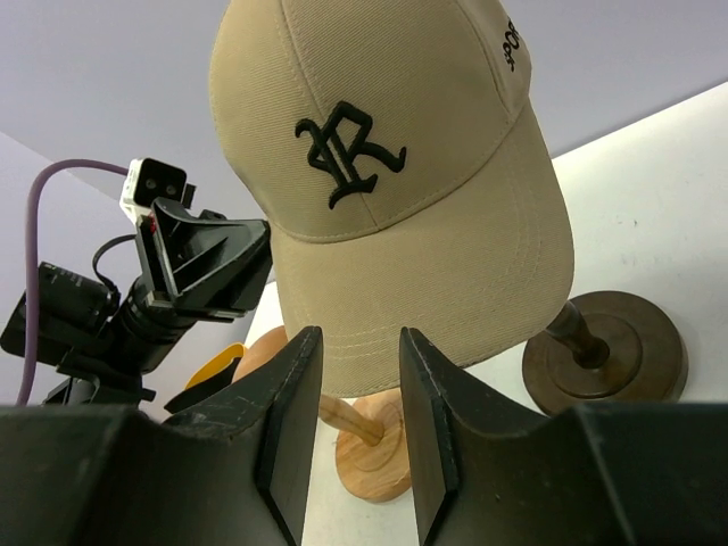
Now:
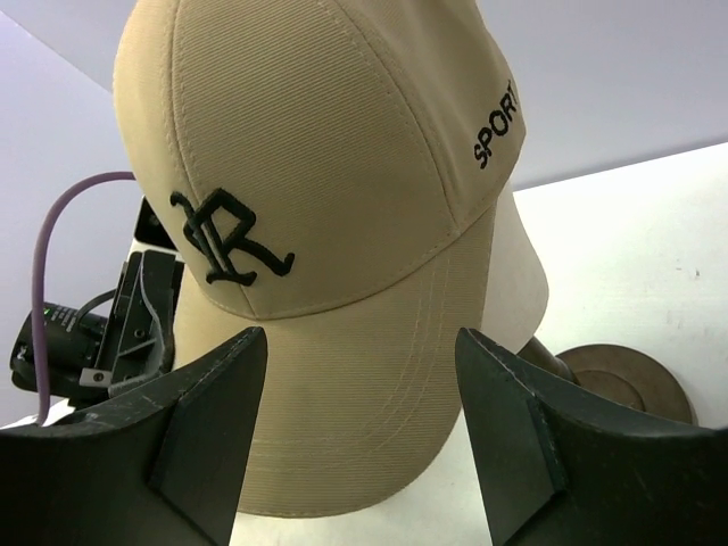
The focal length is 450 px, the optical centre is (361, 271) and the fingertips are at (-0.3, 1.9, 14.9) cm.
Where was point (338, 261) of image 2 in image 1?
[438, 151]
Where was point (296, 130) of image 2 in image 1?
[390, 38]
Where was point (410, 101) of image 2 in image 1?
[464, 10]
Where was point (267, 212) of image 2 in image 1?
[380, 113]
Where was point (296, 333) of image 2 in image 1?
[415, 232]
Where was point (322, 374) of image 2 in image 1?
[449, 257]
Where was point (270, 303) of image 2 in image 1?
[390, 205]
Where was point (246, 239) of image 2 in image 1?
[366, 142]
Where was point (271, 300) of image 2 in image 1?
[391, 202]
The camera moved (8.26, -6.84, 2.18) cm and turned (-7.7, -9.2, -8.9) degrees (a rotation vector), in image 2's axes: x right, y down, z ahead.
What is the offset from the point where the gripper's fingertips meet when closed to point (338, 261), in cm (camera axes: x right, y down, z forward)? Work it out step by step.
Same point in image 1: (438, 151)
Lens distortion: small
With the camera's turn undone = (438, 151) rotated by (7.7, 9.2, 8.9) degrees = (545, 97)
Disparity in x = 545 - 338 = 207 px
Pixels from centre = 545 - 361 = 184 px
Depth = (focal length * move right - pixels from centre * move ahead) / disparity = (450 * 8.26 - 184 * 2.18) / 207 = (3717 - 401.12) / 207 = 3315.88 / 207 = 16.0 cm
Right of the camera = (x - centre x) * depth / focal length = (338 - 361) * 16.0 / 450 = -0.8 cm
Down from the camera = (y - centre y) * depth / focal length = (261 - 271) * 16.0 / 450 = -0.4 cm
From the fingertips = (right, down, depth) - fingertips = (-0.8, -0.4, 16.0) - (-0.3, 1.9, 14.9) = (-0.5, -2.3, 1.1) cm
Between the fingers? no
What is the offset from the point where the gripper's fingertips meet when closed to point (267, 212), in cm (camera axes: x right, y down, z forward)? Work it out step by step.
Same point in image 1: (380, 113)
Lens distortion: small
With the camera's turn undone = (380, 113) rotated by (7.7, 9.2, 8.9) degrees = (488, 48)
Disparity in x = 488 - 267 = 221 px
Pixels from centre = 488 - 361 = 127 px
Depth = (focal length * move right - pixels from centre * move ahead) / disparity = (450 * 8.26 - 127 * 2.18) / 221 = (3717 - 276.86) / 221 = 3440.14 / 221 = 15.6 cm
Right of the camera = (x - centre x) * depth / focal length = (267 - 361) * 15.6 / 450 = -3.3 cm
Down from the camera = (y - centre y) * depth / focal length = (212 - 271) * 15.6 / 450 = -2.0 cm
From the fingertips = (right, down, depth) - fingertips = (-3.3, -2.0, 15.6) - (-0.3, 1.9, 14.9) = (-3.0, -3.9, 0.7) cm
Between the fingers? no
